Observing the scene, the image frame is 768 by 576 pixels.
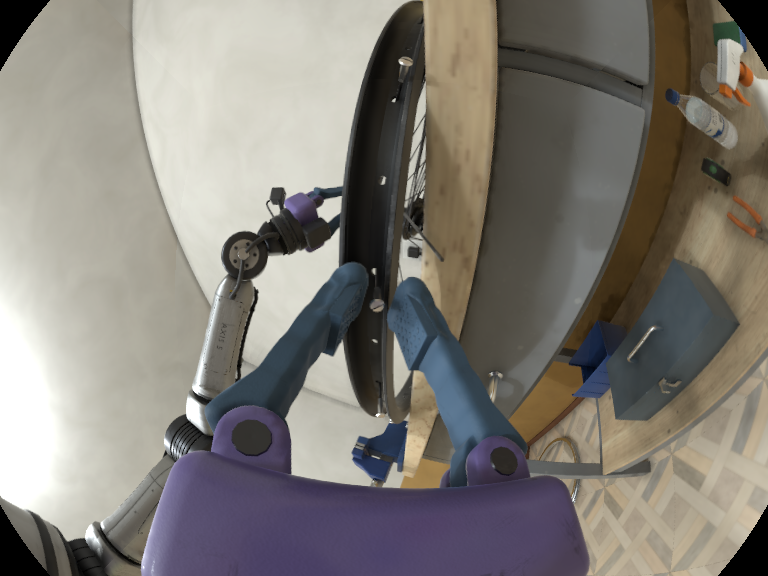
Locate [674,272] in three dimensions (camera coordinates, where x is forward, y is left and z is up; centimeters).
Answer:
(31.3, -60.6, 3.2)

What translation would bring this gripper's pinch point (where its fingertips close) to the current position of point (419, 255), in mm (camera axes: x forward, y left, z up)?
(786, -127, 117)

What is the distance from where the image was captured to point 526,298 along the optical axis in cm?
23.3

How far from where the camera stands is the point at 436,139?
0.420ft

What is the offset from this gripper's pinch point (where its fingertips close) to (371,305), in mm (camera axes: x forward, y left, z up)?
(-9, 3, -5)

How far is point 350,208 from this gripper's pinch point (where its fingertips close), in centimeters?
4.9

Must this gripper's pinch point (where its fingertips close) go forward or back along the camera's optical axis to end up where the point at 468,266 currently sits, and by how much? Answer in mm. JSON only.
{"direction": "forward", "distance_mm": 36}

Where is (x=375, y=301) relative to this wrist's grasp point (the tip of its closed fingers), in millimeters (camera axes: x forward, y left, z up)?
(-10, 1, -3)

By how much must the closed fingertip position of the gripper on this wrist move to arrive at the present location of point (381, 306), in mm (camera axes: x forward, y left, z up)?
(-9, -2, -5)

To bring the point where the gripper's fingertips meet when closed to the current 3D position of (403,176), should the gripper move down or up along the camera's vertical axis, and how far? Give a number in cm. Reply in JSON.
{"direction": "up", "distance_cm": 5.9}

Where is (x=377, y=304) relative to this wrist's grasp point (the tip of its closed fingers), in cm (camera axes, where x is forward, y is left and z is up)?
(-1.0, 0.0, -0.4)

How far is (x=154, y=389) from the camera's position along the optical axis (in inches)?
53.33

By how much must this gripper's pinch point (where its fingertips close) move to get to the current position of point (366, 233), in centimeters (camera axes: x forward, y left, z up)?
(1.4, 0.7, 3.5)

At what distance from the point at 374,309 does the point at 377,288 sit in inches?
0.57

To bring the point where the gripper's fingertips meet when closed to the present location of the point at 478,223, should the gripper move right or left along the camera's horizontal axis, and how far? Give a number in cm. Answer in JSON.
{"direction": "right", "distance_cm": 6.0}

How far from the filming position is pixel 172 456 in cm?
25.9

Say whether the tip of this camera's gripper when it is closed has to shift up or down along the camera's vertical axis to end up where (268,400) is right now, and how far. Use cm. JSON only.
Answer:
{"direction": "down", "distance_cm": 2.5}

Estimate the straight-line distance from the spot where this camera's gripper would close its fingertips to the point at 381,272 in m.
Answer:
0.023
